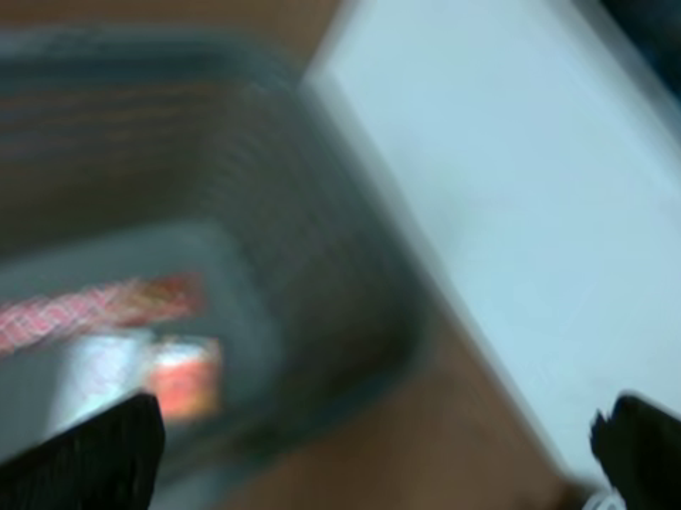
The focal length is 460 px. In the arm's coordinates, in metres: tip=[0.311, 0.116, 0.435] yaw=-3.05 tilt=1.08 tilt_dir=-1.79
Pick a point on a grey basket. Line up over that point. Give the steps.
Grey basket: at (132, 157)
Spot straight below the gripper: (196, 479)
Error right in the picture ≈ -0.087 m
Error up in the picture ≈ 0.259 m
Picture right, in the arm's axes = (cos(yaw), sin(yaw)) = (cos(-3.05), sin(-3.05)) = (-0.996, -0.091)
Picture up, in the arm's axes = (-sin(yaw), cos(yaw)) = (0.091, -0.996)
Move = error right * picture right + error up * picture up = -0.087 * (-0.996, -0.091) + 0.259 * (0.091, -0.996) = (0.110, -0.250) m
Goal = tip + move = (0.311, 0.116) + (0.110, -0.250) = (0.421, -0.134) m
Distance to move = sqrt(0.110^2 + (-0.250)^2) = 0.273 m
Already lined up (within 0.02 m)? 0.273 >= 0.02, so no
